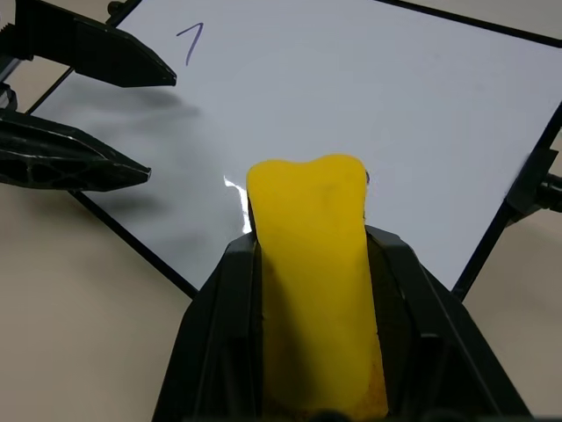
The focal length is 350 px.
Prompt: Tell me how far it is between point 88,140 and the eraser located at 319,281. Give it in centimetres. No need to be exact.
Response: 10

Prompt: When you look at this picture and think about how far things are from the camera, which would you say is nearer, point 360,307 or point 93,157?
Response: point 360,307

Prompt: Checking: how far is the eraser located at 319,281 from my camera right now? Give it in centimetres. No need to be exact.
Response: 9

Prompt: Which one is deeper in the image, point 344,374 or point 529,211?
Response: point 529,211

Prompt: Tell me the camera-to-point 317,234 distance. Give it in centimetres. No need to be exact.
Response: 9

